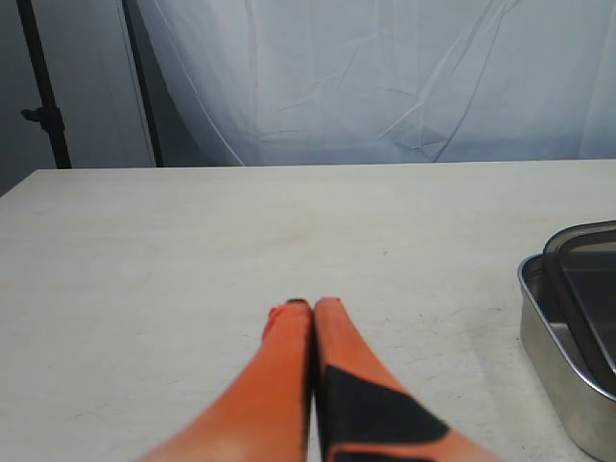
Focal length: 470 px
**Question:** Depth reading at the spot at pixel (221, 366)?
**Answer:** About 14.5 in.

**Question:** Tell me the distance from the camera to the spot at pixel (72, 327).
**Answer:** About 16.2 in.

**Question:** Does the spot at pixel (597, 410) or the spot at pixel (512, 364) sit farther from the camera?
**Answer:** The spot at pixel (512, 364).

